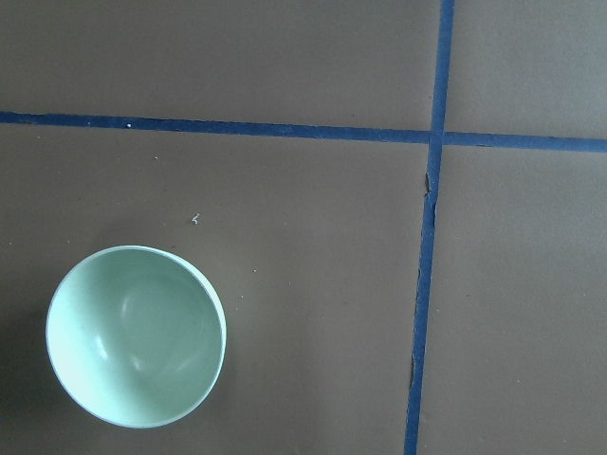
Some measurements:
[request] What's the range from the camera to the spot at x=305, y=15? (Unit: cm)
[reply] ~34.9 cm.
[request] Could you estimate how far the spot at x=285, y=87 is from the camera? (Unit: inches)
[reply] ~13.9 in.
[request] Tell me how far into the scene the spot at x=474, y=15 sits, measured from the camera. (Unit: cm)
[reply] ~33.9 cm.
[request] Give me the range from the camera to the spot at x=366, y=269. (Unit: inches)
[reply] ~14.2 in.
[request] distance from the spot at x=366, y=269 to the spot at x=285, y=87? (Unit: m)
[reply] ~0.162 m.
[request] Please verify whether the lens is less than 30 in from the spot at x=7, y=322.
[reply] Yes.
